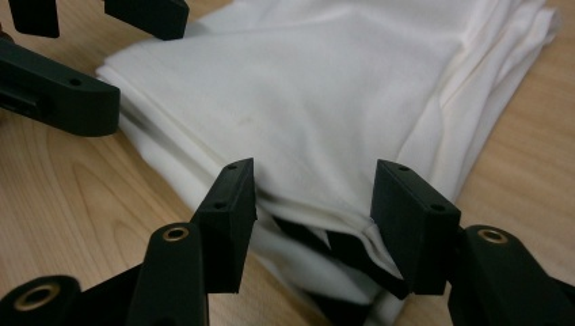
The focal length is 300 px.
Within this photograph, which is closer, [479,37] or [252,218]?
[252,218]

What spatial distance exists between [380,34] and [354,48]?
0.02m

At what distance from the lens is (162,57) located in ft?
0.47

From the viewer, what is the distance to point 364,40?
0.15 metres

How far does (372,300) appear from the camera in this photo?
8.5 centimetres

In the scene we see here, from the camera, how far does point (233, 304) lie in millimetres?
107

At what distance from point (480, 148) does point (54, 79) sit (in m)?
0.16

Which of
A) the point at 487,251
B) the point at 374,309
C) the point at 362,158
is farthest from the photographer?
the point at 362,158

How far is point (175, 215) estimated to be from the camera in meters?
0.13

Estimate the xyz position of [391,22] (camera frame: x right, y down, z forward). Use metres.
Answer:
(0.054, -0.073, 0.153)

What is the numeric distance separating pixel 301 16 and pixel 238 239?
0.451ft

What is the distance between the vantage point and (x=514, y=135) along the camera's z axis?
0.13m

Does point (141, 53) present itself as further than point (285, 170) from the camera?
Yes

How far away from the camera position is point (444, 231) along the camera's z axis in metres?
0.07

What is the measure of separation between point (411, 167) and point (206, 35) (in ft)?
0.41

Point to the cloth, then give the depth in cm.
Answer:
(339, 95), 12.5 cm

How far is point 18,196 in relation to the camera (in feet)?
0.50

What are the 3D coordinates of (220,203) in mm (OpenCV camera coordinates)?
(-16, 10, 71)
